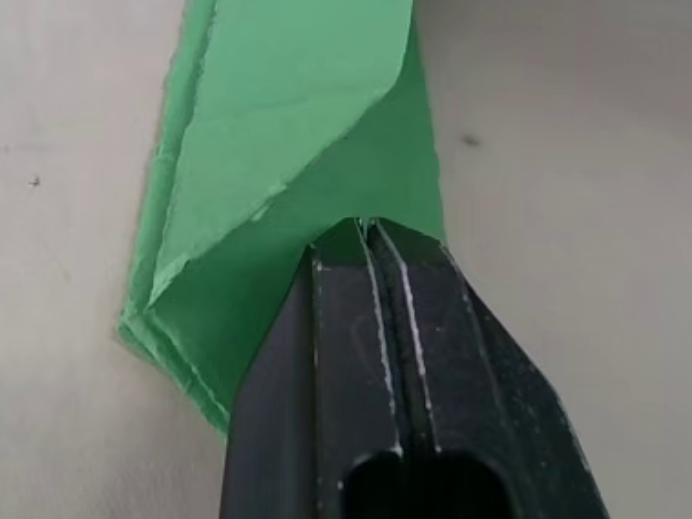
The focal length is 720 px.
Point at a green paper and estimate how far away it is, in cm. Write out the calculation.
Position in the image: (294, 130)
Endpoints: (163, 123), (437, 177)
Size in the image = √((437 - 163)² + (177 - 123)²) = 279 px
Actual size ≈ 4.4 cm
Distance from the camera = focal length · actual size / size in the image = 720 · 4.4 / 279 = 11.4 cm
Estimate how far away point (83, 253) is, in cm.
9.6
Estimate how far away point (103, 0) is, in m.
0.122
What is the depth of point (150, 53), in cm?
11.7
